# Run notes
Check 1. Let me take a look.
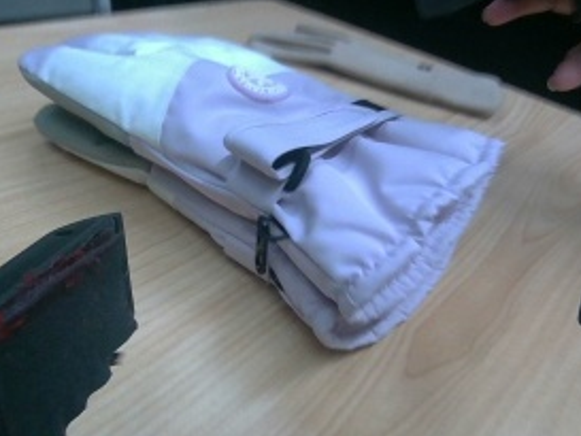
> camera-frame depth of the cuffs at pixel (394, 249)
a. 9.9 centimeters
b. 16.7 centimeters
b
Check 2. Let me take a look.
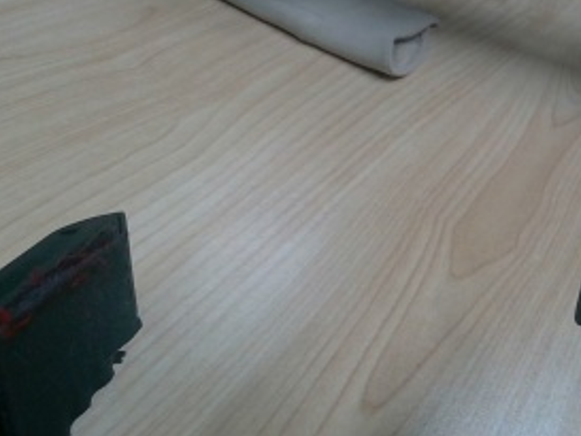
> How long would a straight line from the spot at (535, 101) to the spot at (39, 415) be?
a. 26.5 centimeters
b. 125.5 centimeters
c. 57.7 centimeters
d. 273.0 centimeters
a
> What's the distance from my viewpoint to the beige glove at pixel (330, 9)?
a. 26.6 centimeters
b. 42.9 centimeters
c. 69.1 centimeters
a
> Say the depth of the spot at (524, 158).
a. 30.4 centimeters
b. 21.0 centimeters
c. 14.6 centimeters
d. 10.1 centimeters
b
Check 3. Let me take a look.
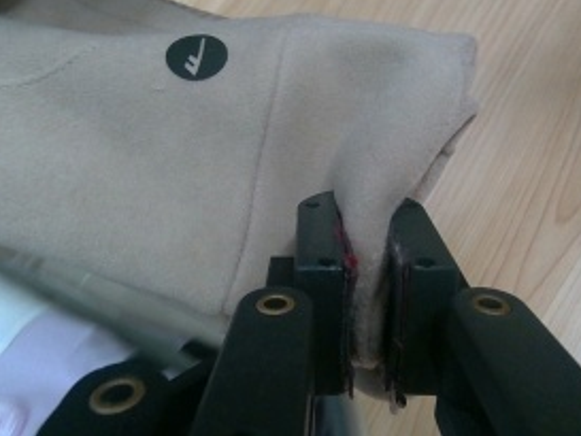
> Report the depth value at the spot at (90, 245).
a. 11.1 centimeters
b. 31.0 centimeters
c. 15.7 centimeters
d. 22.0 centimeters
a
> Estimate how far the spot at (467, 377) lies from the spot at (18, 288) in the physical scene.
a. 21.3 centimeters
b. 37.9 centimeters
a
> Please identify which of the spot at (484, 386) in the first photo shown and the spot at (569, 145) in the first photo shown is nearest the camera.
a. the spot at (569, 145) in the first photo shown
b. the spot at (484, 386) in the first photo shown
b
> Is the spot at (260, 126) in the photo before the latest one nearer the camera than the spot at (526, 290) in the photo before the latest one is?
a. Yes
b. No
b
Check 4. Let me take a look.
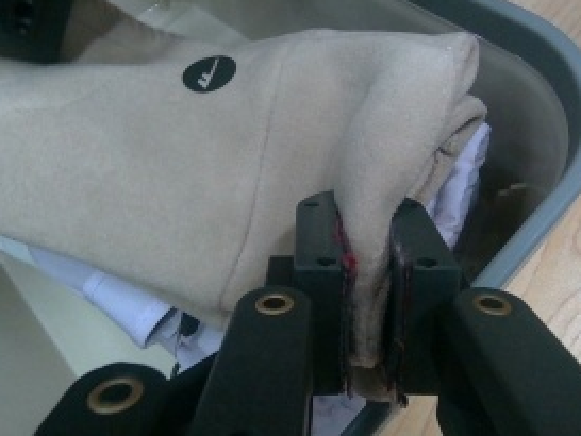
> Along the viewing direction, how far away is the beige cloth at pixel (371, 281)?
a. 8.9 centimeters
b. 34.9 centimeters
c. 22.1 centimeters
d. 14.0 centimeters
a
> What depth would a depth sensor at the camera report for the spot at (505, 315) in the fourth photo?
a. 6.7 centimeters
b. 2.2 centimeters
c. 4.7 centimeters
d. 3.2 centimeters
a
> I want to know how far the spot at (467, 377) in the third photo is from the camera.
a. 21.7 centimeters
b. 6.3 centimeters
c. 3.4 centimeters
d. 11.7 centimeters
b
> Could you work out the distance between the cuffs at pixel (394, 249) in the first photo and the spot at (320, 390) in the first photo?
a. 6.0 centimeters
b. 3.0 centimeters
a
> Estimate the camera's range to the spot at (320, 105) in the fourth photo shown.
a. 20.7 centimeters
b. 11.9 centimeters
b
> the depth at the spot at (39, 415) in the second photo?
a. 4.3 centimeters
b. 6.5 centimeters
b
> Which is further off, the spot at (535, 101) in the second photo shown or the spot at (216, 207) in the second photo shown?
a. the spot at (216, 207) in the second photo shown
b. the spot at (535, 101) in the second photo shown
b
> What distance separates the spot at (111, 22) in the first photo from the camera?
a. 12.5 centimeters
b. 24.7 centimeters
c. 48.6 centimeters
c
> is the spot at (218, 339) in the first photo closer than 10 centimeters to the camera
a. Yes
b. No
b
